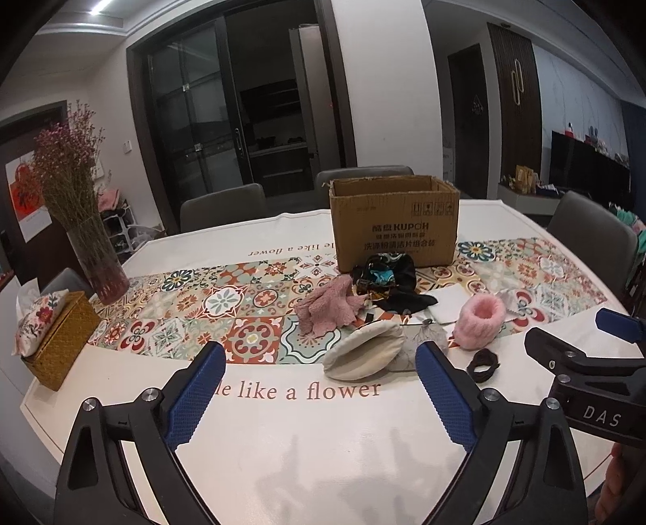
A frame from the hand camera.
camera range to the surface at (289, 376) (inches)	12.0
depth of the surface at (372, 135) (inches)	53.1
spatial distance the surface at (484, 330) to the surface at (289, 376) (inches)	10.3
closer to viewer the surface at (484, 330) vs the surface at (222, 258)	surface at (484, 330)
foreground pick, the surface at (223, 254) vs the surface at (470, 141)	surface at (223, 254)
